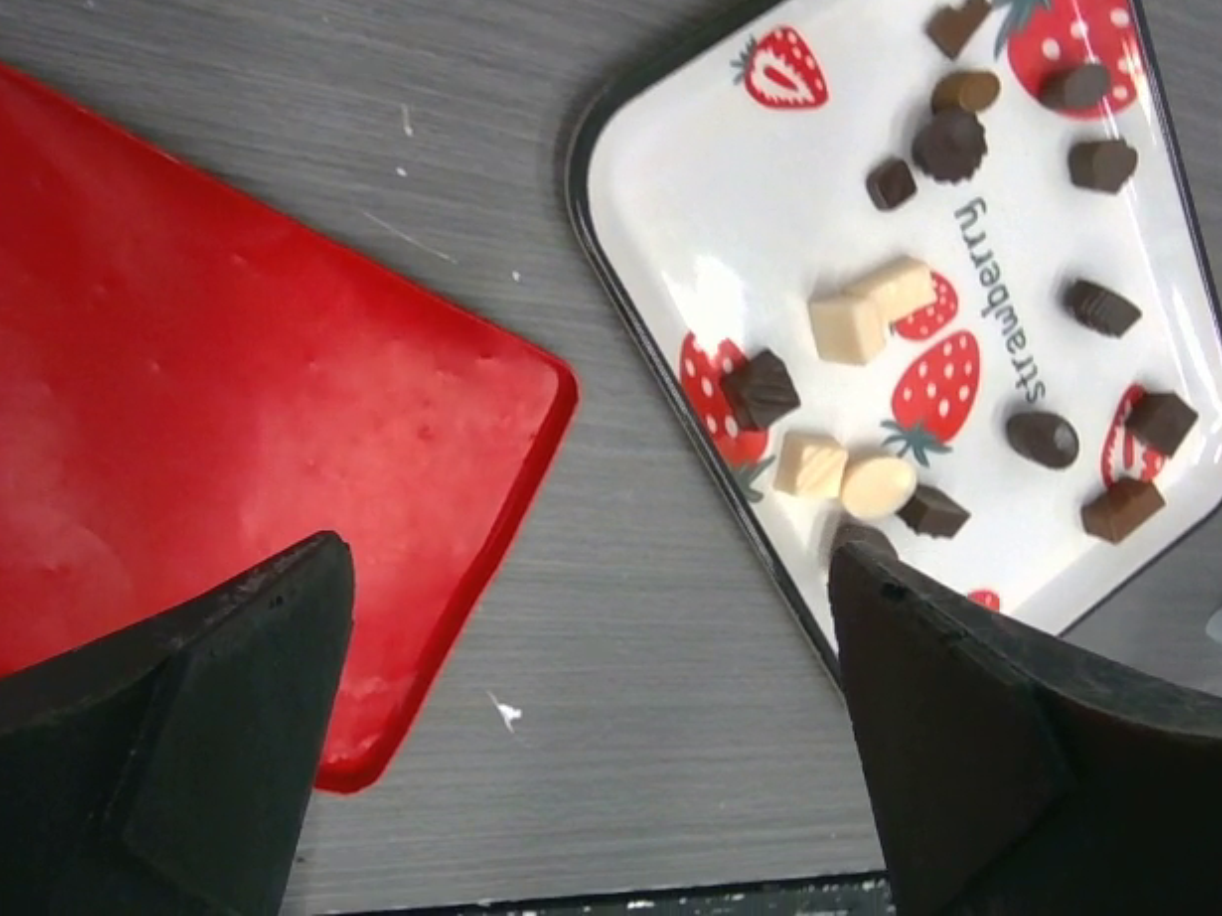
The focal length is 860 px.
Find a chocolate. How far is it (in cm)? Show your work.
Pixel: (1131, 499)
Edge pixels: (1091, 533), (1153, 487)
Size in pixels = sqrt((1153 - 1091)**2 + (533 - 487)**2) = 77 px
Actual size ~ 3.8 cm
Distance = focal length * actual size / size in pixels = 860 * 3.8 / 77 = 42.4 cm
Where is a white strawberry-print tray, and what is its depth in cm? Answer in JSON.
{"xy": [734, 142], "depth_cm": 33.8}
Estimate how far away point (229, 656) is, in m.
0.099
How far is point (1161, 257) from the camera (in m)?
0.415
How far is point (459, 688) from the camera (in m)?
0.368
